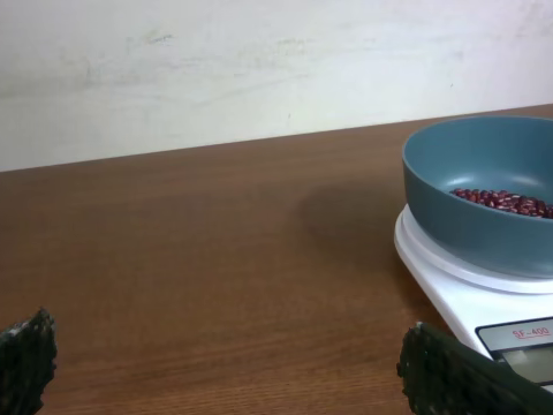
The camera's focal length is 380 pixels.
Question: Which side would I find the bowl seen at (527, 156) on relative to my fingers, left or right?
Answer: right

Question: What is the depth gap between the gripper fingertips and the bowl, along the approach direction only? Give it in inches. Just the number.
Answer: 9.8

Question: Compared with the jaws, is the white scale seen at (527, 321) on the left or the right?
Answer: right

